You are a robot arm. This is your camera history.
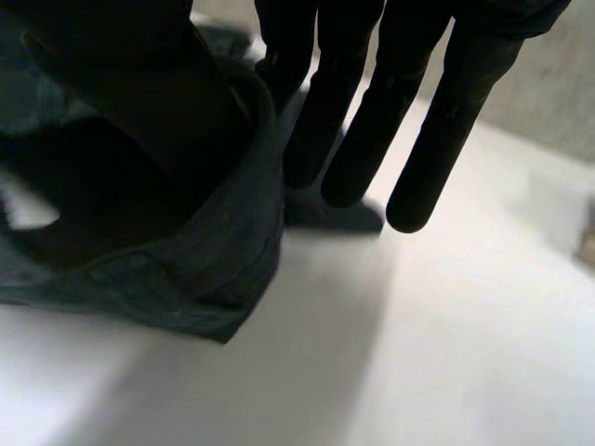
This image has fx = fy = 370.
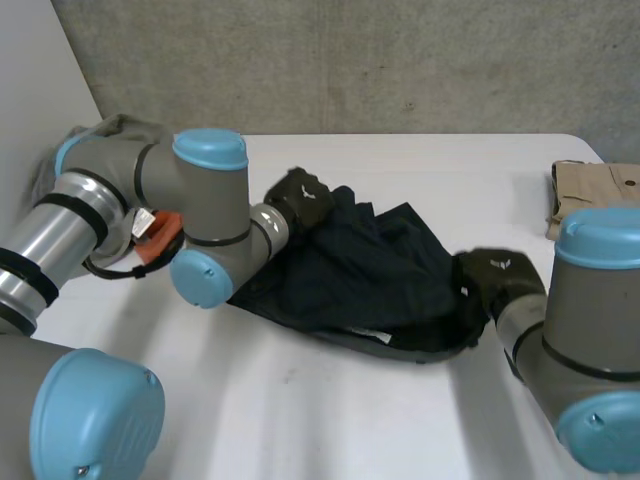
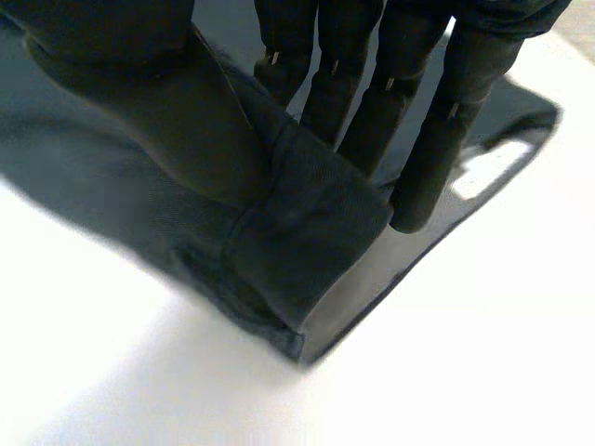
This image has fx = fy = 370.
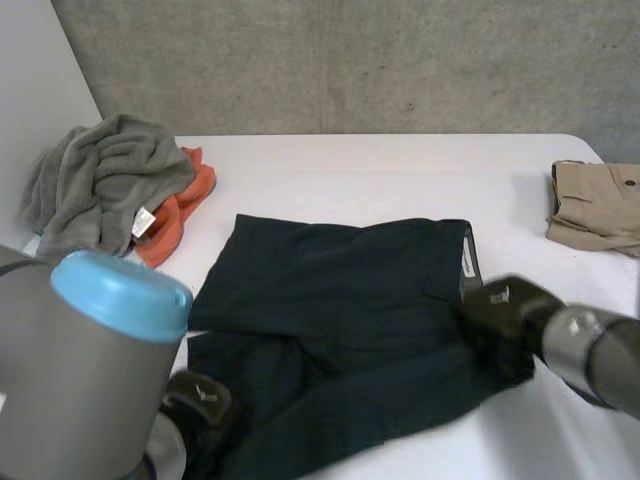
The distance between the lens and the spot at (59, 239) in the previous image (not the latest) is 207 mm.
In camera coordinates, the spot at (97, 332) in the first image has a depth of 160 mm.
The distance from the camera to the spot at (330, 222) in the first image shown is 242 mm.
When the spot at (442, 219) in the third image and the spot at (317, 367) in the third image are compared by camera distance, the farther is the spot at (442, 219) in the third image.
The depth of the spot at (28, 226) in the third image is 205 mm.
